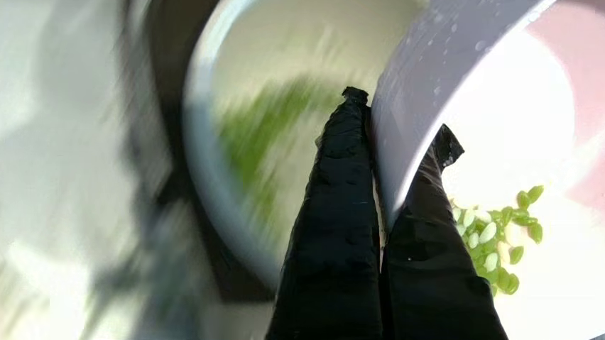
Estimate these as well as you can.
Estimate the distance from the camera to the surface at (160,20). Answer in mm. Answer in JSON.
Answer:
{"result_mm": 262}
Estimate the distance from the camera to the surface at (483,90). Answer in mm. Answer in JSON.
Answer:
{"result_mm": 151}
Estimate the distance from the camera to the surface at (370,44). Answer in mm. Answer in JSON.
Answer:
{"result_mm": 382}
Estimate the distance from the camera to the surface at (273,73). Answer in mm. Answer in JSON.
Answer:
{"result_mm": 390}
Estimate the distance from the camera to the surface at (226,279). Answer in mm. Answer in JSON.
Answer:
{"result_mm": 246}
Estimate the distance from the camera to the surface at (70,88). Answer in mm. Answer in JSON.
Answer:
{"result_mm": 384}
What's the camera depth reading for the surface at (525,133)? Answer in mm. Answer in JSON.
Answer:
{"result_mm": 159}
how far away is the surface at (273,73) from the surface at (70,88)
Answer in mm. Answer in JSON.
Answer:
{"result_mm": 166}
